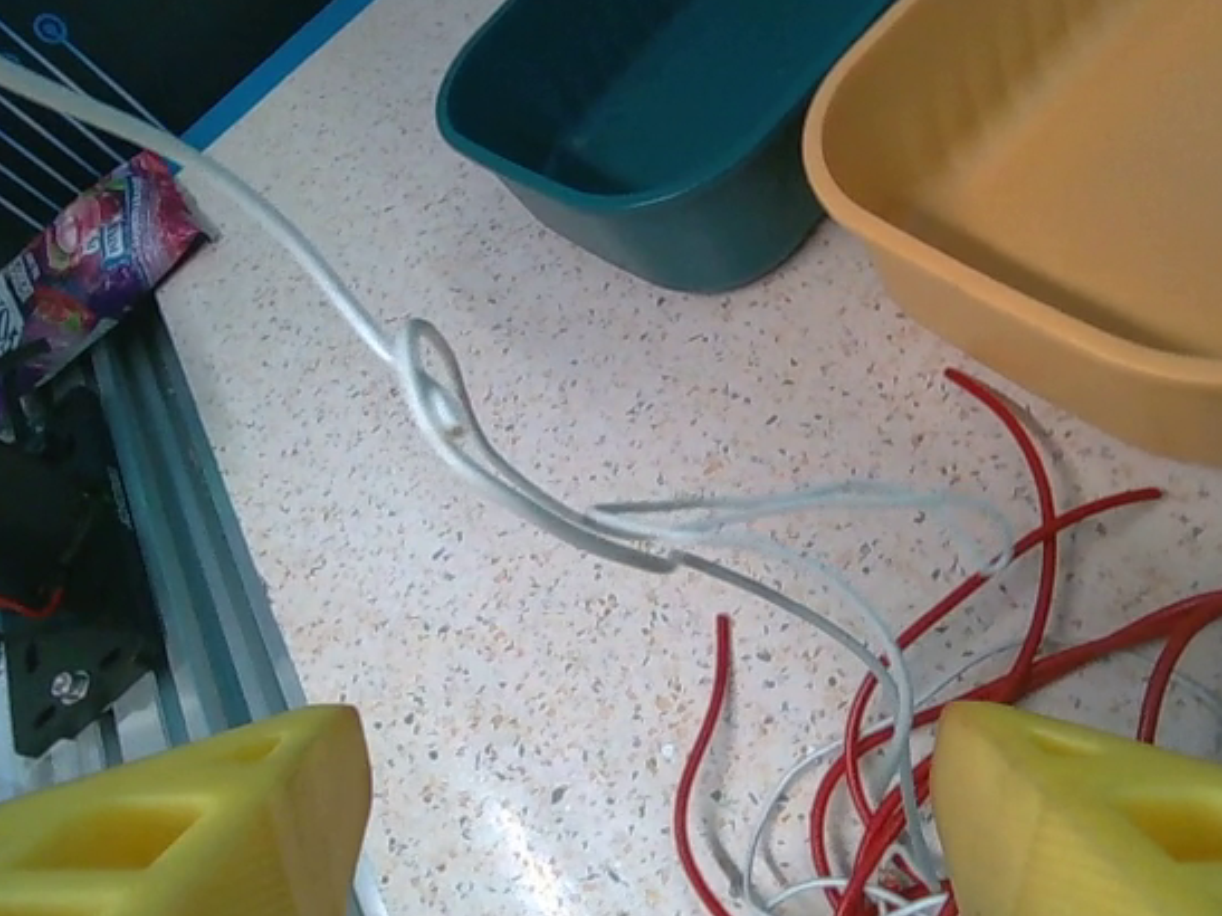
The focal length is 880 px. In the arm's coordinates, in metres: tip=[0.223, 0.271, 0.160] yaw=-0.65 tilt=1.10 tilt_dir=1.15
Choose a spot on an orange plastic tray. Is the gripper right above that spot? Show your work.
Orange plastic tray: pixel (1082, 141)
Spot straight below the gripper: (892, 886)
Offset right in the picture ≈ 0.096 m
Offset up in the picture ≈ 0.210 m
Picture right, in the arm's axes = (cos(yaw), sin(yaw)) = (cos(-0.65), sin(-0.65)) = (0.796, -0.605)
Picture up, in the arm's axes = (-sin(yaw), cos(yaw)) = (0.605, 0.796)
Move = offset right * picture right + offset up * picture up = 0.096 * (0.796, -0.605) + 0.210 * (0.605, 0.796) = (0.203, 0.109) m
New position = tip + move = (0.223, 0.271) + (0.203, 0.109) = (0.426, 0.380) m
Length of the move = sqrt(0.203^2 + 0.109^2) = 0.230 m
Lined up (within 0.02 m)? 0.230 >= 0.02, so no
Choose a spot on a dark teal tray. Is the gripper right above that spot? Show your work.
Dark teal tray: pixel (635, 92)
Spot straight below the gripper: (892, 886)
Offset right in the picture ≈ -0.061 m
Offset up in the picture ≈ 0.320 m
Picture right, in the arm's axes = (cos(yaw), sin(yaw)) = (cos(-0.65), sin(-0.65)) = (0.796, -0.605)
Picture up, in the arm's axes = (-sin(yaw), cos(yaw)) = (0.605, 0.796)
Move = offset right * picture right + offset up * picture up = -0.061 * (0.796, -0.605) + 0.320 * (0.605, 0.796) = (0.145, 0.292) m
New position = tip + move = (0.223, 0.271) + (0.145, 0.292) = (0.368, 0.563) m
Length of the move = sqrt(0.145^2 + 0.292^2) = 0.326 m
Lined up (within 0.02 m)? 0.326 >= 0.02, so no
